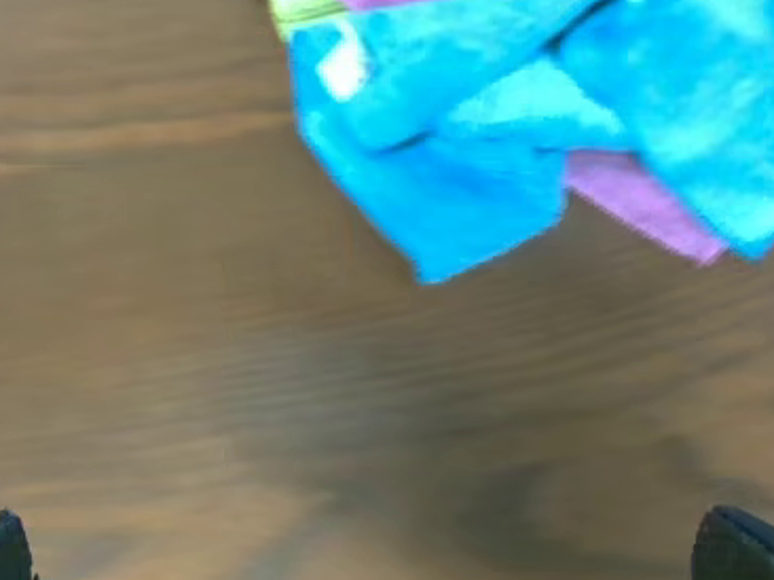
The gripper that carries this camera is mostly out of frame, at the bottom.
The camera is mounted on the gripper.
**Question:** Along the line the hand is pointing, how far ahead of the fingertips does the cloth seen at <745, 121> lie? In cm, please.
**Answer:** It's 25.3 centimeters.

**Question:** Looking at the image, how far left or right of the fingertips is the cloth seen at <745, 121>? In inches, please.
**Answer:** 7.1 inches to the right to line up with the cloth seen at <745, 121>.

